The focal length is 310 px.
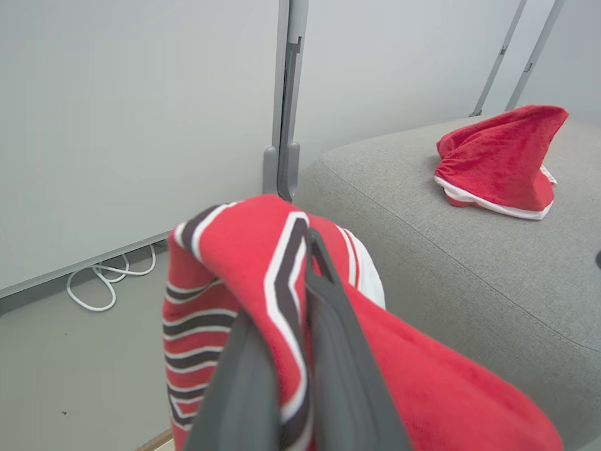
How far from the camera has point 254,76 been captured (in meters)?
0.68

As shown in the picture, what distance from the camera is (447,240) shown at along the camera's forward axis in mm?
407

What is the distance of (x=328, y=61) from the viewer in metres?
0.77

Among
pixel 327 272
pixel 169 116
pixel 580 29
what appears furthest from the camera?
pixel 580 29

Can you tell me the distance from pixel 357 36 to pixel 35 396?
3.436ft

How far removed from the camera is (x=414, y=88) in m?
1.05

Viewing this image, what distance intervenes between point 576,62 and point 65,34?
1.54 meters

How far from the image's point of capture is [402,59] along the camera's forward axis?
0.93 meters

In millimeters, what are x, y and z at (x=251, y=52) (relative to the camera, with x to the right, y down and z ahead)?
(-104, -374, 642)

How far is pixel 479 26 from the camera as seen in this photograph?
107.3 centimetres

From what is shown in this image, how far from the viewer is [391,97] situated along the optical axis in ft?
3.31

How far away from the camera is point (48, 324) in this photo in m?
0.63

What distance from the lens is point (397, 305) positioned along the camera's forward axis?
45.4 centimetres

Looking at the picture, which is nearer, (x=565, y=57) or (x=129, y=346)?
(x=129, y=346)

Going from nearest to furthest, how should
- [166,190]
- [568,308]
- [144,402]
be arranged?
[568,308] → [144,402] → [166,190]

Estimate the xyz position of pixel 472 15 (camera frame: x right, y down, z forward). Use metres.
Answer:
(0.610, -0.741, 1.018)

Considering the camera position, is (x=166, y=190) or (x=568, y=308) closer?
(x=568, y=308)

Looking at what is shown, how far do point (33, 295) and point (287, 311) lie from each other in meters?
0.88

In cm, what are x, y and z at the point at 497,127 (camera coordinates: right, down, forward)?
(27.9, -13.9, 41.7)

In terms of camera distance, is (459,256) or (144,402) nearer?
(459,256)

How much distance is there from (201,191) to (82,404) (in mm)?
484

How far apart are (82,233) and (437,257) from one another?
0.69 m
